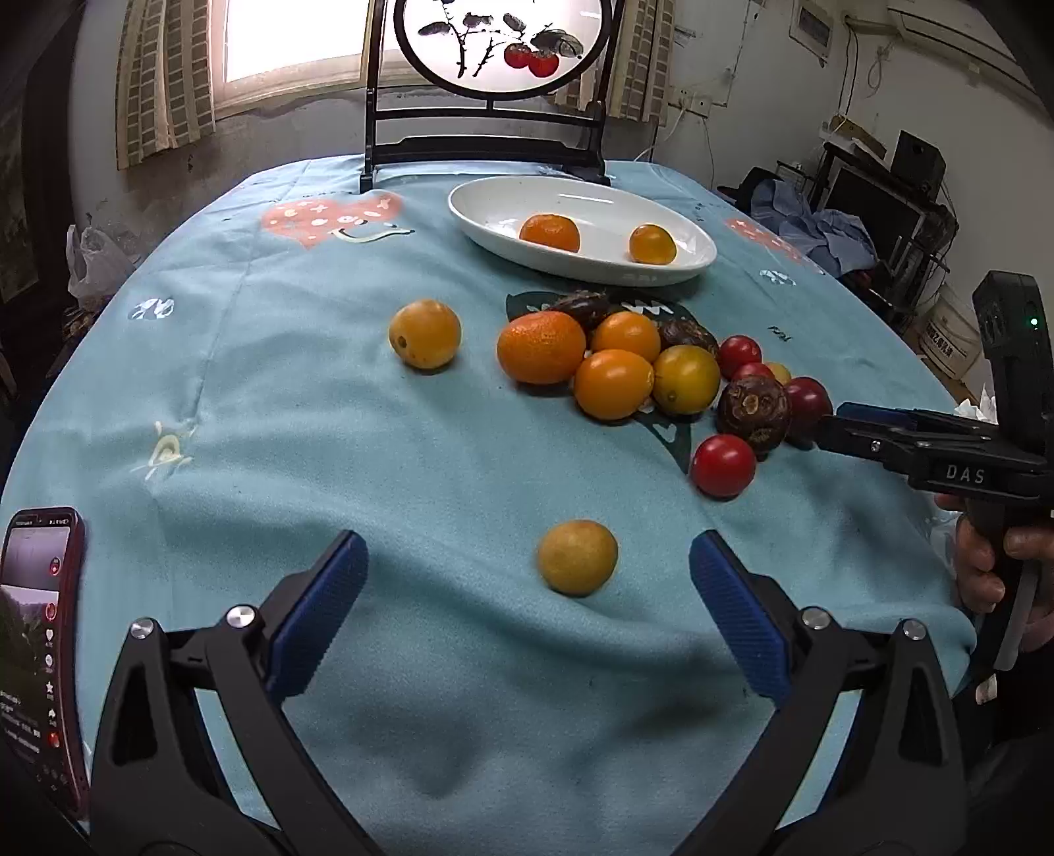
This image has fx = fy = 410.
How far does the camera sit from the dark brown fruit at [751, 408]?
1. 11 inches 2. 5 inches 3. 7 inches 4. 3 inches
3
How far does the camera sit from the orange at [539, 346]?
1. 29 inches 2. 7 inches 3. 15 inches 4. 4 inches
2
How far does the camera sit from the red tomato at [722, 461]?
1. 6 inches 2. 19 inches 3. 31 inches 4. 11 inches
1
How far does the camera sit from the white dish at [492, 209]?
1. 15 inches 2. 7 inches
1
